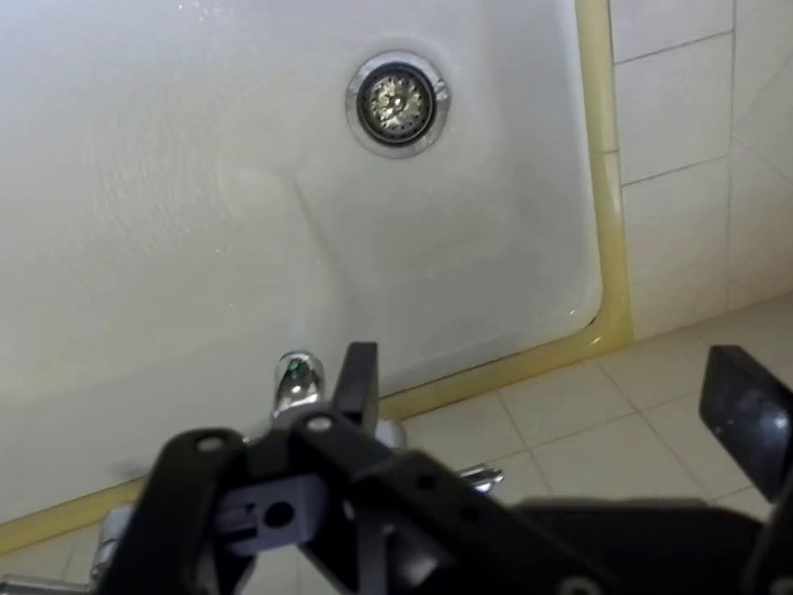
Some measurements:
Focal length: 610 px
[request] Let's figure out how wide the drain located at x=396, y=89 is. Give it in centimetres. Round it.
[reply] Something like 11 cm.
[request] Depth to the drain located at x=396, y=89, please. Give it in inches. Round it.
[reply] Looks like 26 in.
